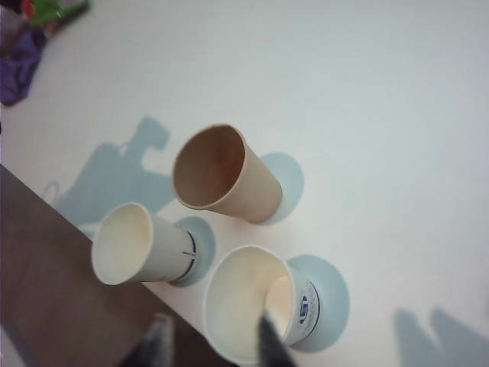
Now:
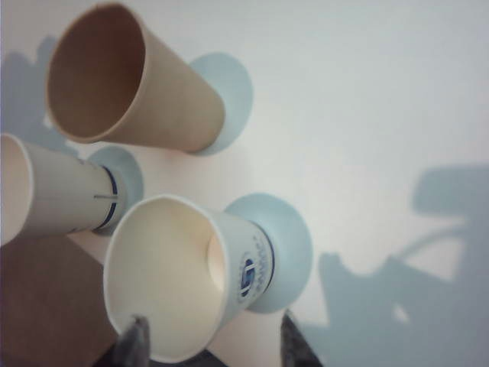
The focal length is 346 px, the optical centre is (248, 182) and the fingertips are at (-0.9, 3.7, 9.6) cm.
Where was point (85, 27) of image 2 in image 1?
[202, 137]
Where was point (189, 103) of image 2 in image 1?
[263, 186]
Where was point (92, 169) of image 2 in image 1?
[181, 232]
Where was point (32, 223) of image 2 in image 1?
[146, 267]
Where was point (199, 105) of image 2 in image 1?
[268, 188]
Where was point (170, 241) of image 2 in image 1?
[244, 284]
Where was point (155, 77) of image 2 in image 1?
[248, 169]
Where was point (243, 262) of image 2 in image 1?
[302, 296]
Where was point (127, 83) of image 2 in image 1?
[219, 173]
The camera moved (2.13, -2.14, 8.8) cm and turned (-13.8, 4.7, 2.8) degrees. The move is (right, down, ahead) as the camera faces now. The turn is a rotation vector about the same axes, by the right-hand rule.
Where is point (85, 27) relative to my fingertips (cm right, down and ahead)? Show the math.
In image 1: (202, 137)
Lens distortion: small
Without the rotation = (202, 137) rotated by (13.8, -4.7, -2.8) degrees = (164, 50)
Disparity in x = 164 - 85 = 79 px
Pixels from centre = 164 - 248 = -84 px
Depth = (focal length * move right - pixels from centre * move ahead) / disparity = (346 * 2.13 - (-84) * 8.8) / 79 = (736.98 - (-739.2)) / 79 = 1476.18 / 79 = 18.7 cm
Right of the camera = (x - centre x) * depth / focal length = (85 - 248) * 18.7 / 346 = -8.8 cm
Down from the camera = (y - centre y) * depth / focal length = (27 - 182) * 18.7 / 346 = -8.4 cm
From the fingertips = (right, down, depth) - fingertips = (-8.8, -8.4, 18.7) - (-0.9, 3.7, 9.6) = (-7.9, -12.1, 9.1) cm
Would closing now pinch that exact spot? no
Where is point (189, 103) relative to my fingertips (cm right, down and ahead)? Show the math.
In image 1: (263, 186)
Lens distortion: small
Without the rotation = (263, 186) rotated by (13.8, -4.7, -2.8) degrees = (233, 101)
Disparity in x = 233 - 189 = 44 px
Pixels from centre = 233 - 248 = -15 px
Depth = (focal length * move right - pixels from centre * move ahead) / disparity = (346 * 2.13 - (-15) * 8.8) / 44 = (736.98 - (-132)) / 44 = 868.98 / 44 = 19.7 cm
Right of the camera = (x - centre x) * depth / focal length = (189 - 248) * 19.7 / 346 = -3.4 cm
Down from the camera = (y - centre y) * depth / focal length = (103 - 182) * 19.7 / 346 = -4.5 cm
From the fingertips = (right, down, depth) - fingertips = (-3.4, -4.5, 19.7) - (-0.9, 3.7, 9.6) = (-2.5, -8.2, 10.1) cm
Would closing now pinch that exact spot? no
